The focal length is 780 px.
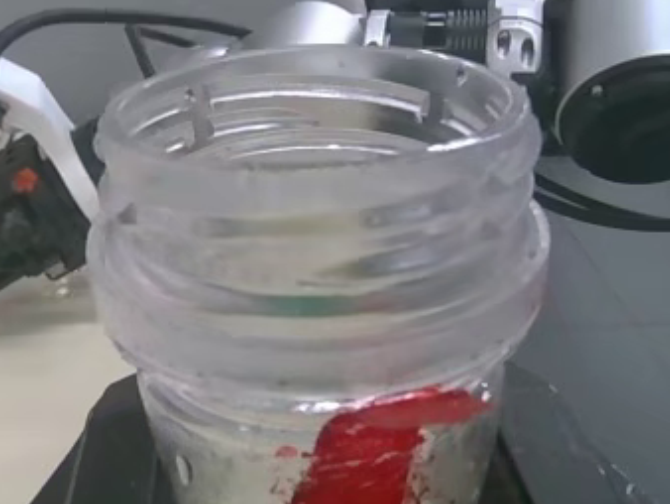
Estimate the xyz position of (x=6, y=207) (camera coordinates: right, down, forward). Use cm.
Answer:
(-14.6, -2.0, 33.3)

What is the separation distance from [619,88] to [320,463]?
0.287m

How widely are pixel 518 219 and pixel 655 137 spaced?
0.941 ft

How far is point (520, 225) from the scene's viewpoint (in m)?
0.063

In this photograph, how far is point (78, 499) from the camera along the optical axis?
6.1 cm

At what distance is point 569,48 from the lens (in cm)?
33.3

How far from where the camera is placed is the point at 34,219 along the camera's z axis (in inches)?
13.09

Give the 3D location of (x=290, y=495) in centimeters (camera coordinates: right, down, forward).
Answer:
(-0.4, 1.9, 6.1)

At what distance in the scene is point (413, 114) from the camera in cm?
7.5

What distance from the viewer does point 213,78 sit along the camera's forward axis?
7.3cm

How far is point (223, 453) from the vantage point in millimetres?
61

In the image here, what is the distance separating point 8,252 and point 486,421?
313 millimetres

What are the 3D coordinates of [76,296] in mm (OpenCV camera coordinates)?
(-129, 22, 376)

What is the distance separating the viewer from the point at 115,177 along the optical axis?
59mm

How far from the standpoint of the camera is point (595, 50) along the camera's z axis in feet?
1.052

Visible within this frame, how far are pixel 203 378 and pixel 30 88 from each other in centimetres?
30.4
